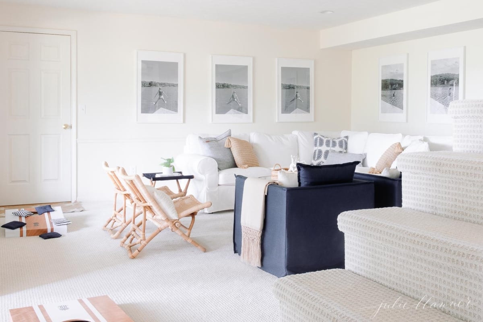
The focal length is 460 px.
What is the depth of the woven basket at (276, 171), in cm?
491.8
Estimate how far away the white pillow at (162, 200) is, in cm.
392.8
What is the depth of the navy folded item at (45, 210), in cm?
546.5
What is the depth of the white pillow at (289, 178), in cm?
347.1
